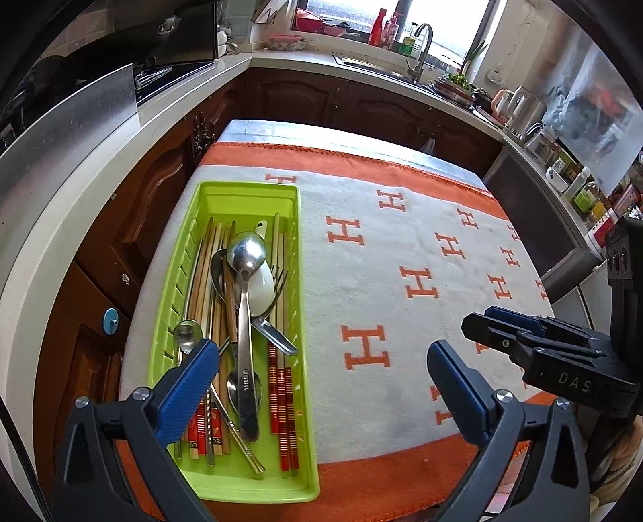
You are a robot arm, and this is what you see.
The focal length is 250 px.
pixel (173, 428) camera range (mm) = 63
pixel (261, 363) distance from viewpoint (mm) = 200
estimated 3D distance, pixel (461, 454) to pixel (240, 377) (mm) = 237
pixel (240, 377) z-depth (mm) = 173
